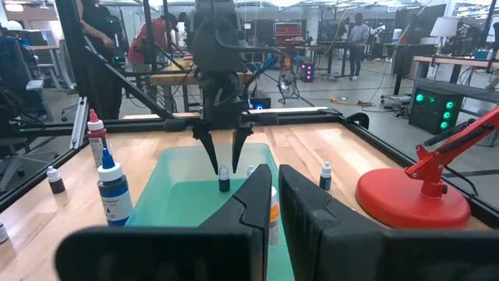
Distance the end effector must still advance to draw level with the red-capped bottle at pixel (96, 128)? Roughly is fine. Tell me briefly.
Roughly 0.26 m.
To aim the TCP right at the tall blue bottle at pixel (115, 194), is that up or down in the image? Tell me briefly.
Down, as the camera sees it.
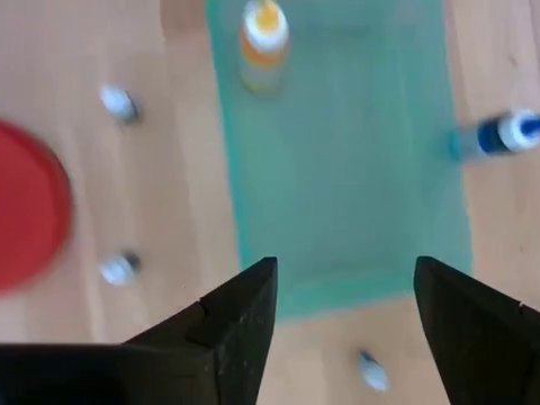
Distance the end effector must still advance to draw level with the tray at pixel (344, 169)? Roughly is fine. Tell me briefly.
Roughly 0.24 m.
